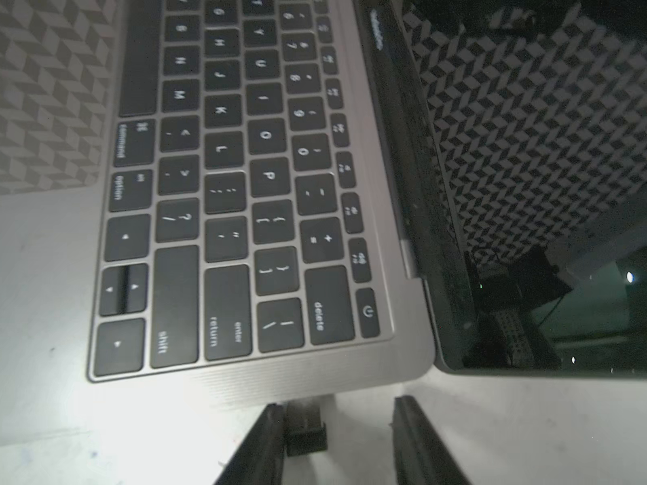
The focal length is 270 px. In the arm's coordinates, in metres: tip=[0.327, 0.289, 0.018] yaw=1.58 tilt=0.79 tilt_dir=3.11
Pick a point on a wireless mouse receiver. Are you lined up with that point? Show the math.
Wireless mouse receiver: pixel (305, 437)
Going straight down, the gripper lands at: (311, 403)
Gap right in the picture ≈ -0.001 m
Gap up in the picture ≈ -0.010 m
Picture right, in the arm's axes = (cos(yaw), sin(yaw)) = (cos(1.58), sin(1.58)) = (-0.009, 1.000)
Picture up, in the arm's axes = (-sin(yaw), cos(yaw)) = (-1.000, -0.009)
Move = gap right × picture right + gap up × picture up = -0.001 × (-0.009, 1.000) + (-0.010) × (-1.000, -0.009) = (0.010, -0.001) m
Target = tip + move = (0.327, 0.289) + (0.010, -0.001) = (0.337, 0.288) m
Length of the move = √(0.010² + (-0.001)²) = 0.010 m
Lined up (within 0.02 m)? 0.010 < 0.02, so yes
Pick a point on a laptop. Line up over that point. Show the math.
Laptop: pixel (16, 252)
Going straight down, the gripper lands at: (311, 403)
Gap right in the picture ≈ -0.111 m
Gap up in the picture ≈ 0.048 m
Picture right, in the arm's axes = (cos(yaw), sin(yaw)) = (cos(1.58), sin(1.58)) = (-0.009, 1.000)
Picture up, in the arm's axes = (-sin(yaw), cos(yaw)) = (-1.000, -0.009)
Move = gap right × picture right + gap up × picture up = -0.111 × (-0.009, 1.000) + 0.048 × (-1.000, -0.009) = (-0.047, -0.111) m
Target = tip + move = (0.327, 0.289) + (-0.047, -0.111) = (0.280, 0.178) m
Length of the move = √((-0.047)² + (-0.111)²) = 0.121 m
Lined up to begin with (within 0.02 m)? 0.121 ≥ 0.02, so no
